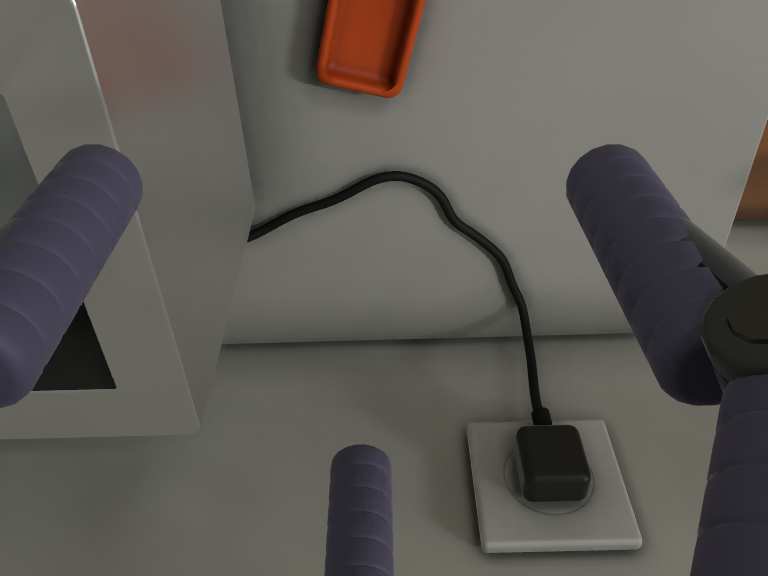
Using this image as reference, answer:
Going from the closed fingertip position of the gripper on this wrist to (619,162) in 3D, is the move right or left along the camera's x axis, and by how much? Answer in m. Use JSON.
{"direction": "right", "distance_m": 0.041}

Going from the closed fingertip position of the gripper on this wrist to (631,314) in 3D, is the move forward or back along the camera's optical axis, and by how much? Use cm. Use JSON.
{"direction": "back", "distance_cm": 3.9}

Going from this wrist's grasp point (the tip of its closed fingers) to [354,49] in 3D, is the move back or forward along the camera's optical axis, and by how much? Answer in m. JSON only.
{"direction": "forward", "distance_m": 0.236}

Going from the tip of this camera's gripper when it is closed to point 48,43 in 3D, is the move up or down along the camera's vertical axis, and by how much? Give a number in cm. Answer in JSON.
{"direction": "up", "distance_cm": 7.0}

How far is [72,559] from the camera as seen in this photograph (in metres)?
0.38

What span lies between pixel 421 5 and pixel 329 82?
0.198ft

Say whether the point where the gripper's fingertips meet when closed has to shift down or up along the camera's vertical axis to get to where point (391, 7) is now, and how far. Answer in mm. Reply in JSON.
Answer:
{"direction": "up", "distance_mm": 144}

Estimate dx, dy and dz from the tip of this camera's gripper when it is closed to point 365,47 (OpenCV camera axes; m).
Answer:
(-0.005, -0.129, 0.235)

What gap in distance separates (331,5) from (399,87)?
0.05 m

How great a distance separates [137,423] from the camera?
285mm

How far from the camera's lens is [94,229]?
0.10 m

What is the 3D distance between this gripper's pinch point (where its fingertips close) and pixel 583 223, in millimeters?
44

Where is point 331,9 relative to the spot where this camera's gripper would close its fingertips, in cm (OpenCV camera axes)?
(-2.1, -14.0, 21.3)

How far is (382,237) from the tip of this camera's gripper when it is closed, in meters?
0.32

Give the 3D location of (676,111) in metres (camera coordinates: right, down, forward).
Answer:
(0.164, -0.099, 0.395)

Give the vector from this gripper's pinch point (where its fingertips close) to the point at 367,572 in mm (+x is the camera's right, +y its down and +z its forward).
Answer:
(2, 50, 5)

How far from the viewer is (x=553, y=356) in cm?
48.9

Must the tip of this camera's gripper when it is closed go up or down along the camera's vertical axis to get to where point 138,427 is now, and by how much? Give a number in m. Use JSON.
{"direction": "down", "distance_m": 0.052}

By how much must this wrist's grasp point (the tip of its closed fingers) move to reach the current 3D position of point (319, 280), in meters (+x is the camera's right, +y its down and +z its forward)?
(-0.038, -0.009, 0.339)

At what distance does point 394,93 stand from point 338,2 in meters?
0.05
